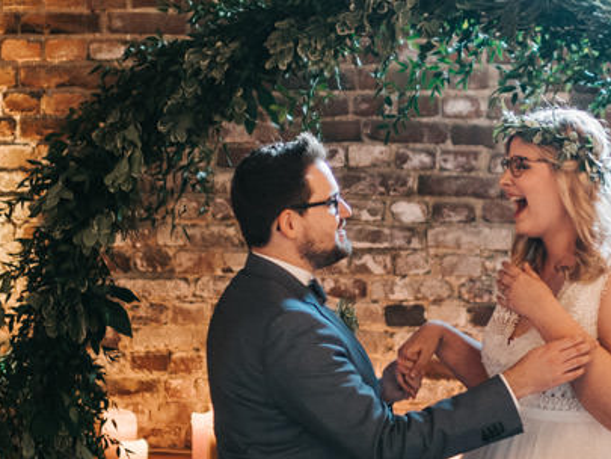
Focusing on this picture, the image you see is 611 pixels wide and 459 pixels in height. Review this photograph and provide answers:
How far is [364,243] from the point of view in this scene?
13.9 ft

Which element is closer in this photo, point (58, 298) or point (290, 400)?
point (290, 400)

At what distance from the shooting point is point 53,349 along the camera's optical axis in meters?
3.34

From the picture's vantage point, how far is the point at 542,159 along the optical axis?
9.75 feet

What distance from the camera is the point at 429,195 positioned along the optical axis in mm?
4187

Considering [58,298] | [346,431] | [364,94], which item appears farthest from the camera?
[364,94]

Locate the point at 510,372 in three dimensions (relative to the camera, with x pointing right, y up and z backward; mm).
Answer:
(434, -301, -2712)

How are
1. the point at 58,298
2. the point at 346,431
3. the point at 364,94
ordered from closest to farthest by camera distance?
the point at 346,431 → the point at 58,298 → the point at 364,94

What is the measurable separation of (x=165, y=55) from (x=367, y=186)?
1030 millimetres

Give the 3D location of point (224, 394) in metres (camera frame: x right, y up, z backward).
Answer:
(-0.17, -0.35, -2.75)

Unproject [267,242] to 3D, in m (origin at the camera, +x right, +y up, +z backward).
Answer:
(-0.08, -0.03, -2.81)

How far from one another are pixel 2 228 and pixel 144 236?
1.50 feet

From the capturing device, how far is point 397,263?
13.8 ft

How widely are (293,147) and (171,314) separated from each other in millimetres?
1598

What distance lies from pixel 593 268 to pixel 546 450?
0.43 metres

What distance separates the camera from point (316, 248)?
282 centimetres

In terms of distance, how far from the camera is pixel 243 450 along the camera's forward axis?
9.01 ft

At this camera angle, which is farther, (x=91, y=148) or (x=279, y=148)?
(x=91, y=148)

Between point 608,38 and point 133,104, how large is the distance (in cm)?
121

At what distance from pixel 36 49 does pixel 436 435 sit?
226 centimetres

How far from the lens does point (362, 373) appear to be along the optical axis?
282 cm

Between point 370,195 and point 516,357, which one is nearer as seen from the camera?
point 516,357

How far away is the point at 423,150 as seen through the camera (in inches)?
165
